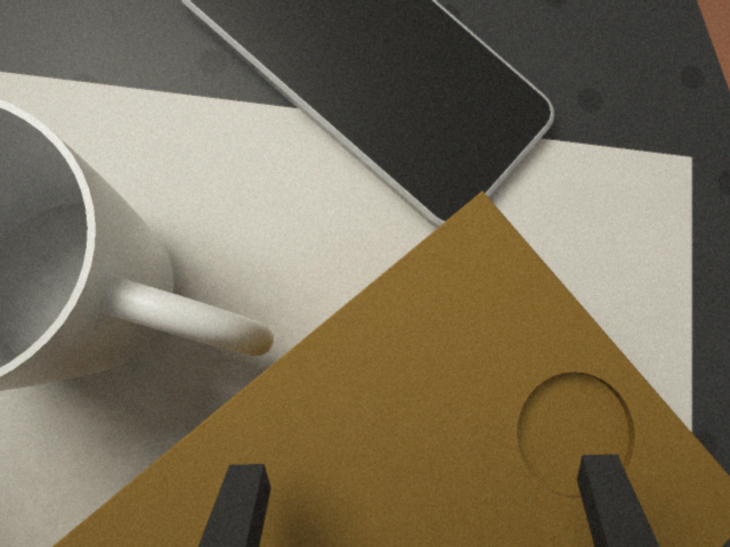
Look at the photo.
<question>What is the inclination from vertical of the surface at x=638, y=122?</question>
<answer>Around 90°</answer>
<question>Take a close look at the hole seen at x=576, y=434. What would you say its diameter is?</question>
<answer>Around 3 cm</answer>
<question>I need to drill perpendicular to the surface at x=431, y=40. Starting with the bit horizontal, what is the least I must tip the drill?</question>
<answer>Around 90°</answer>
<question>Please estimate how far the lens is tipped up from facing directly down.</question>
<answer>Around 9°</answer>
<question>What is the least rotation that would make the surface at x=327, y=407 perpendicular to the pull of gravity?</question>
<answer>Around 0°</answer>
